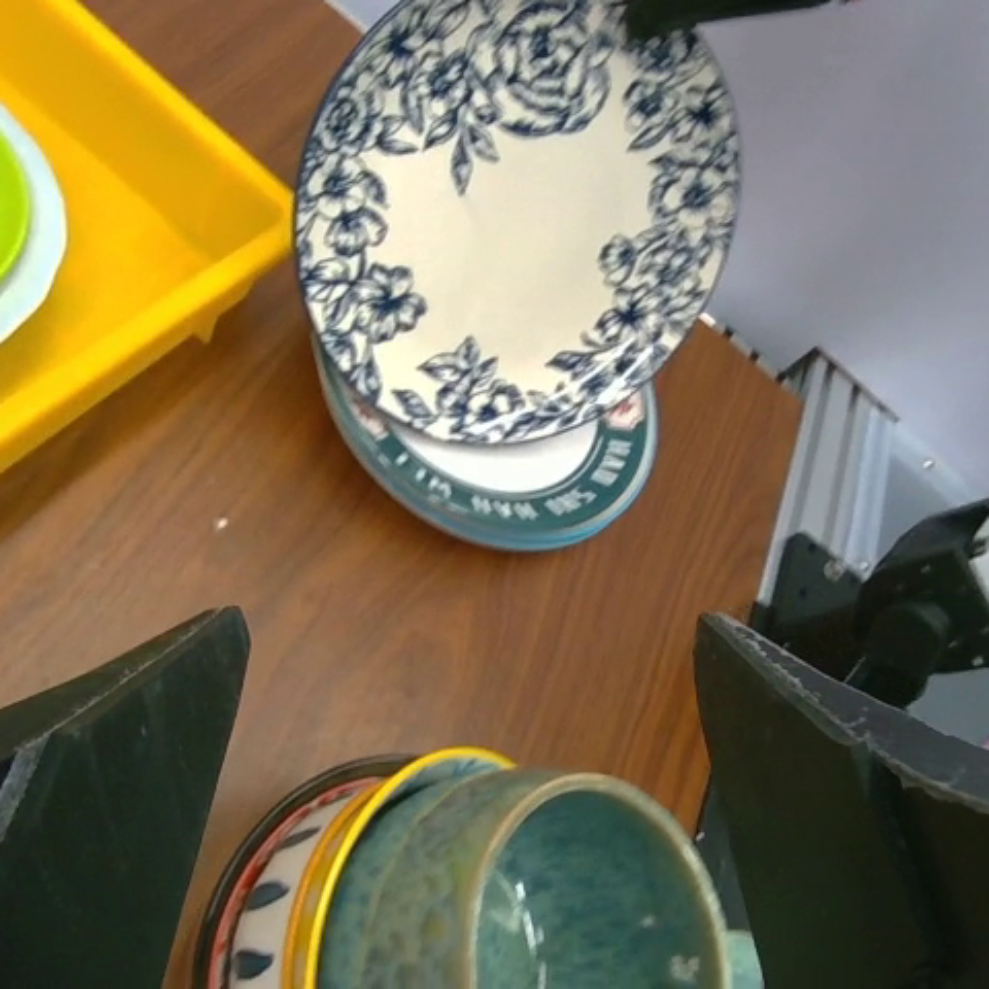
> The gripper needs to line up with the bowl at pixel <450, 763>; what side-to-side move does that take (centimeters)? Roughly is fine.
Estimate: 1 cm left.
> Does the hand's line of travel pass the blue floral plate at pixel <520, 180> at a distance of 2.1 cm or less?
no
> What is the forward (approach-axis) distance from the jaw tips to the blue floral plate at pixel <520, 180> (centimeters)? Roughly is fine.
That'd be 27 cm.
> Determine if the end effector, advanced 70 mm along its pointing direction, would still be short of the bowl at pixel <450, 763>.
no
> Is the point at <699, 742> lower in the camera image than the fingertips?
Yes.
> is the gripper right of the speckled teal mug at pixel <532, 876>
no
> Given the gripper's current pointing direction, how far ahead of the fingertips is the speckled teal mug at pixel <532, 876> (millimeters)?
Estimated 5 mm.
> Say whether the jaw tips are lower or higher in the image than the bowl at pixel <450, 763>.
In the image, the jaw tips appear higher than the bowl at pixel <450, 763>.
